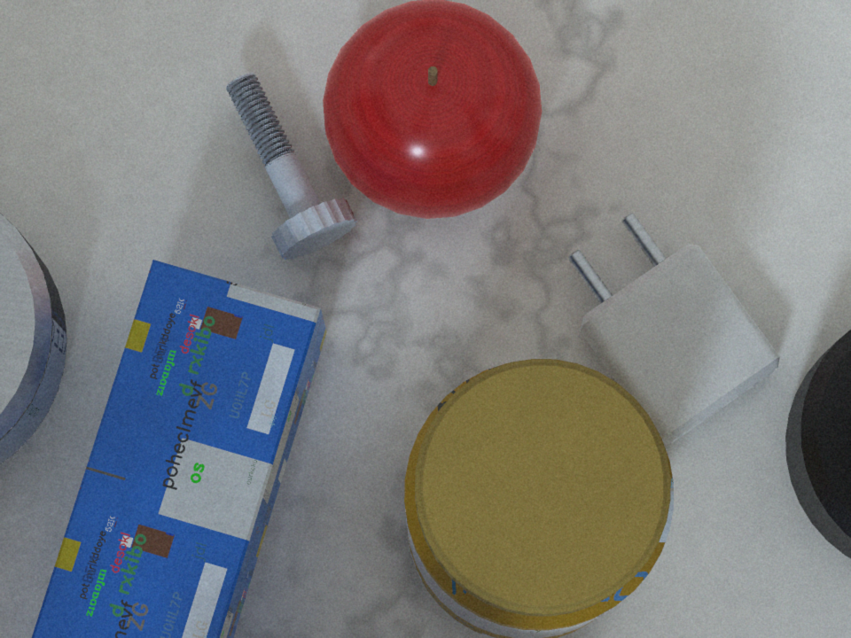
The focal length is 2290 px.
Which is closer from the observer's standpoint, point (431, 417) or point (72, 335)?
point (431, 417)

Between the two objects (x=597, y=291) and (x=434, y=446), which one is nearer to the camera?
(x=434, y=446)

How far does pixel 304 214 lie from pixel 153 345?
5.9 cm

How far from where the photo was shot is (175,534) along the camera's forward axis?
61.1cm

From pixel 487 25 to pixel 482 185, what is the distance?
0.044 metres

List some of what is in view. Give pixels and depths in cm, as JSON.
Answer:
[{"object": "plug", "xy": [675, 336], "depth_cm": 64.5}, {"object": "jar", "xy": [536, 499], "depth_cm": 53.9}]

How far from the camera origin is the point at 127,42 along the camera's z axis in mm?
677

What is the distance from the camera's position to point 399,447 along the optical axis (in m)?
0.656

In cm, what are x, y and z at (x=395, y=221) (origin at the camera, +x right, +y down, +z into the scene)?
(-0.9, -2.8, 66.7)

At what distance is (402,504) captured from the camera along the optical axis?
653mm

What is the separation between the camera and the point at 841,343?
24.73 inches

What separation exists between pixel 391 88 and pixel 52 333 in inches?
4.56

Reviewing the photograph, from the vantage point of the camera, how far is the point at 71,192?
0.669 meters

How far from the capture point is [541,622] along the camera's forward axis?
55.3 centimetres

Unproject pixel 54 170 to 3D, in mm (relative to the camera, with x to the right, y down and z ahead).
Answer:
(-109, -44, 670)

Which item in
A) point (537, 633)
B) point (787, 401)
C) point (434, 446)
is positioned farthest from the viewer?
point (787, 401)

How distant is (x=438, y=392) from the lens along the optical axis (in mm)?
658

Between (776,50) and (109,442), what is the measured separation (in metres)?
0.228
